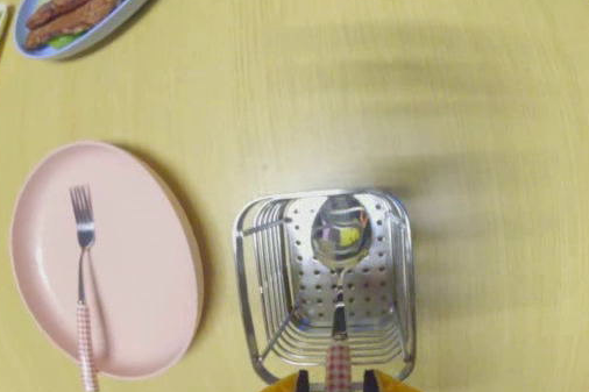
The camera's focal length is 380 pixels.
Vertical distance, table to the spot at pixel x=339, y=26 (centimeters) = 0.0
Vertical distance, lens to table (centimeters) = 26.0
